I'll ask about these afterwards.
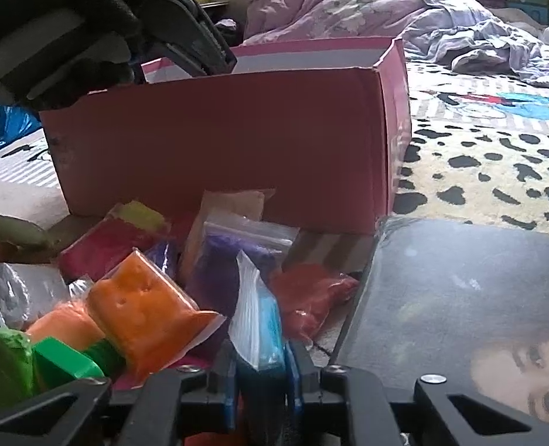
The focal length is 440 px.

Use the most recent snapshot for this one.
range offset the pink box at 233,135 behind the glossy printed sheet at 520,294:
102 mm
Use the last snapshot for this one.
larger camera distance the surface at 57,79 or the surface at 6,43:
the surface at 57,79
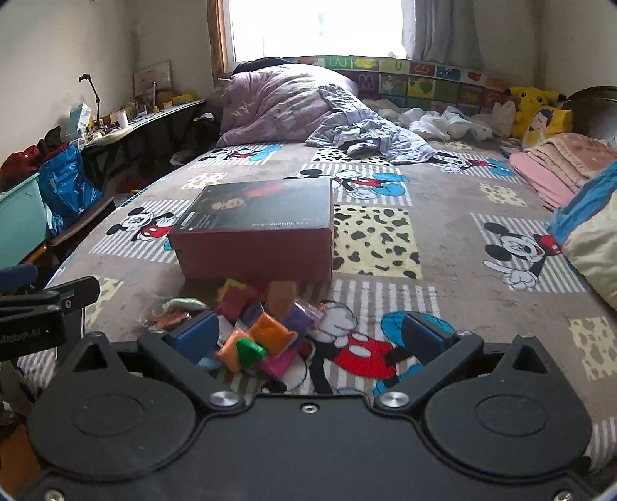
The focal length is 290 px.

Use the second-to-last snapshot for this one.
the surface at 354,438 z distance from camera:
65 mm
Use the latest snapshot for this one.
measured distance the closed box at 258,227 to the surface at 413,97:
1589 mm
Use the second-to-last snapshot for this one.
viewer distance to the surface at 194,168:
288 mm
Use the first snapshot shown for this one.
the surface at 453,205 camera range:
302 mm
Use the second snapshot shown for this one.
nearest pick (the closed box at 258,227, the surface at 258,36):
the closed box at 258,227
